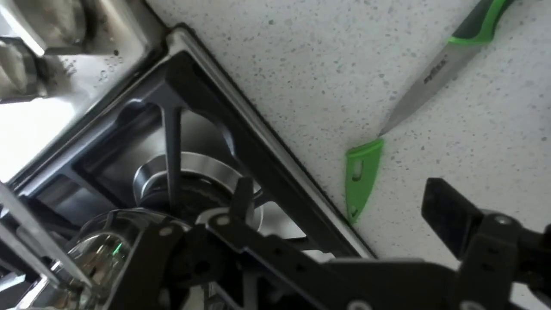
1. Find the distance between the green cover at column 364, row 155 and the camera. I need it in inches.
10.6 in
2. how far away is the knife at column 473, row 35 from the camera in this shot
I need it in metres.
0.205 m
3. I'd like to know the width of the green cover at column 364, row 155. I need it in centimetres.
2.7 cm
